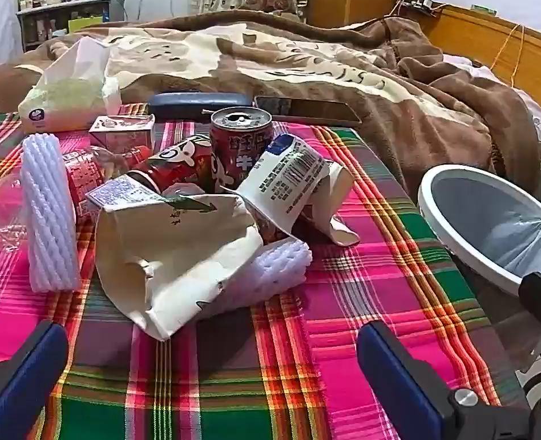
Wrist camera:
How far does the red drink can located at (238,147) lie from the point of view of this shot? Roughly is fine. 26 centimeters
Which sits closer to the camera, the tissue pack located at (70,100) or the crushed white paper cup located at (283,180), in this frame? the crushed white paper cup
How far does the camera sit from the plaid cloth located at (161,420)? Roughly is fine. 15 centimeters
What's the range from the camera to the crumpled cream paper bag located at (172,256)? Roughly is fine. 18 centimeters
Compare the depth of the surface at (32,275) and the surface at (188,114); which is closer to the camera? the surface at (32,275)
